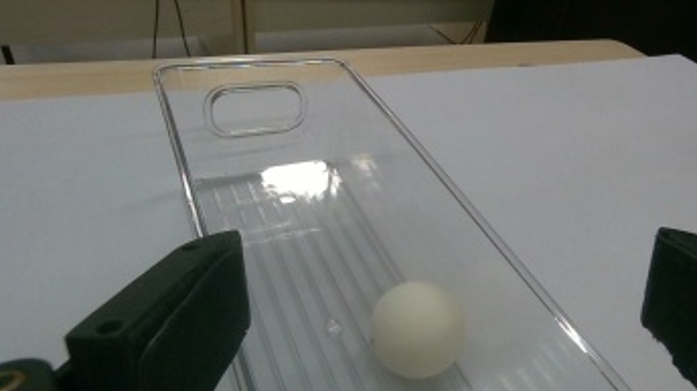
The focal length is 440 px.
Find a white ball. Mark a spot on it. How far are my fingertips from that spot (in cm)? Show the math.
Where the fingertips would meet: pixel (438, 250), depth ≈ 11.4 cm
White ball: pixel (418, 317), depth ≈ 17.8 cm
Forward = object depth − fingertip depth = 17.8 − 11.4 = 6.4 cm
Right of the fingertips ≈ -0.3 cm
Down from the fingertips ≈ 3.1 cm
Straight-line distance = √(forward² + right² + down²) = √(6.4² + (-0.3)² + 3.1²) = 7.1 cm
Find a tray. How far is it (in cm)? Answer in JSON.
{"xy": [311, 175], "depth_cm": 28.7}
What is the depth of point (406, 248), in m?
0.257
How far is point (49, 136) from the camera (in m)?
0.273
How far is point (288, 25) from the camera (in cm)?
147.1
